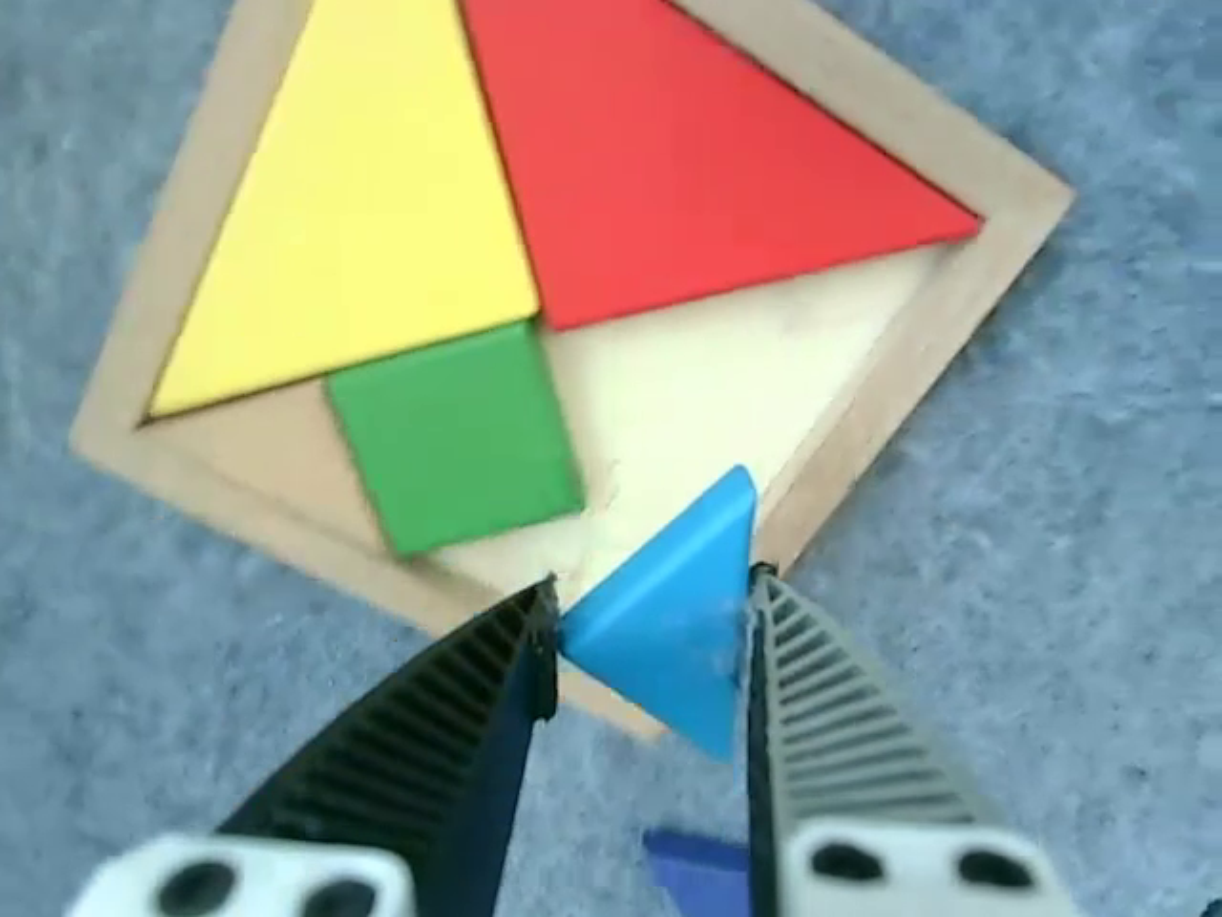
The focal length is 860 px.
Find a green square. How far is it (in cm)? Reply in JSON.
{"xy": [461, 436], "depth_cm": 14.2}
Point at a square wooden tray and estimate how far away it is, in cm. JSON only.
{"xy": [736, 392], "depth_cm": 14.6}
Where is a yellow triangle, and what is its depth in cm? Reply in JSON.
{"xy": [365, 213], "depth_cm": 12.9}
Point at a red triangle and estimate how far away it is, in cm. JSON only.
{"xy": [688, 155], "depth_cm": 12.5}
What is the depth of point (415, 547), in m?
0.151
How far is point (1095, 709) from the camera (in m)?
0.177
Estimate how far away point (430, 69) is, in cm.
12.1
